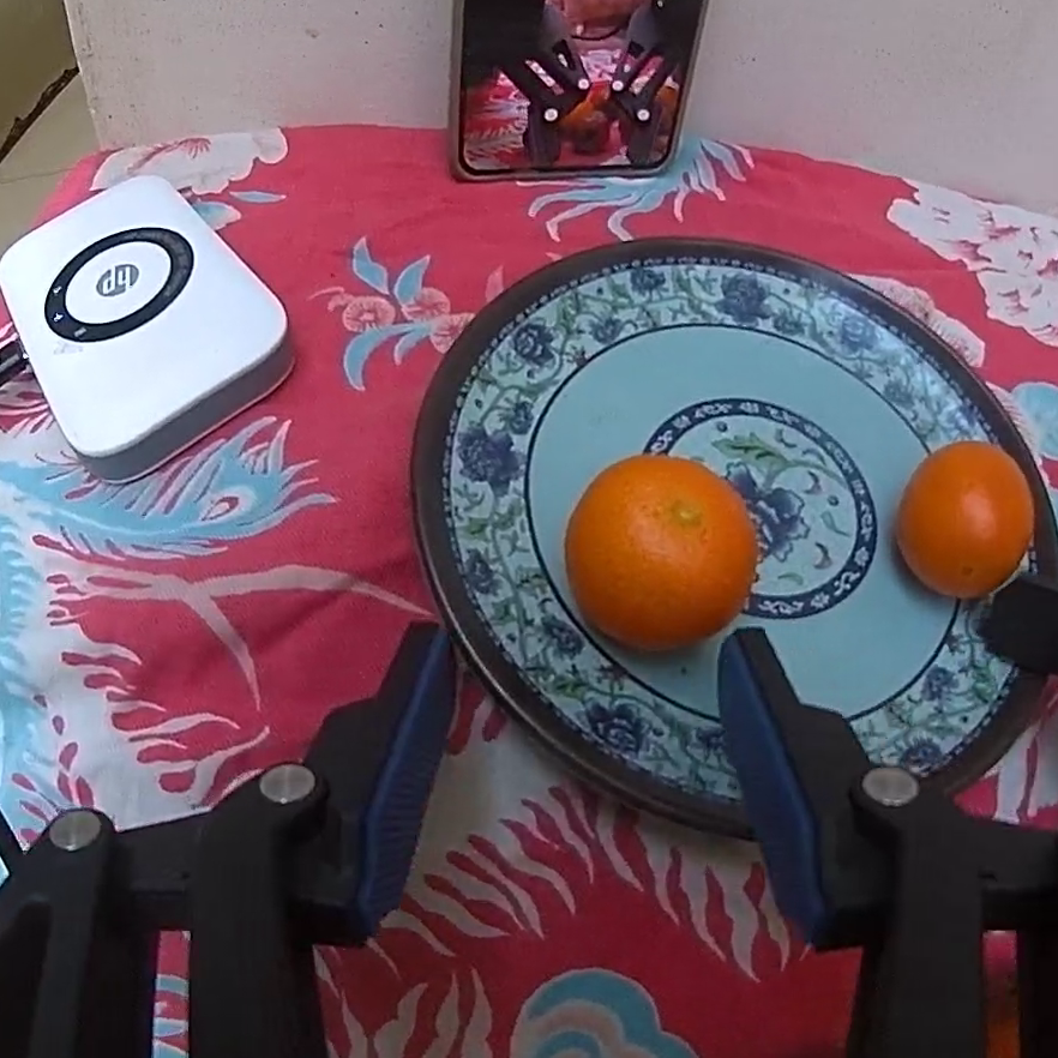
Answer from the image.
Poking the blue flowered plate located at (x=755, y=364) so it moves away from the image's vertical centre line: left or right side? left
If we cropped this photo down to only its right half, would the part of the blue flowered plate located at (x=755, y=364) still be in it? yes
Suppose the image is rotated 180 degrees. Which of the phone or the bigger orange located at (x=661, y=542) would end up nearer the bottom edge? the phone
